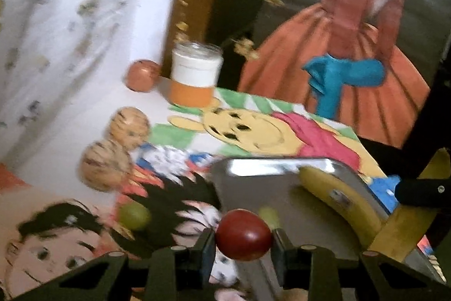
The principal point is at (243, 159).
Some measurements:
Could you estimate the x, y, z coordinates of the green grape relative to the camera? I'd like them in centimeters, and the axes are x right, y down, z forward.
(-9.1, 4.2, 22.8)
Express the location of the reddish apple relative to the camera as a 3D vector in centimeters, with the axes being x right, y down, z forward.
(-18.0, -16.4, 47.5)
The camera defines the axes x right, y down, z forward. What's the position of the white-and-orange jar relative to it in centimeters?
(-7.6, -14.4, 45.3)
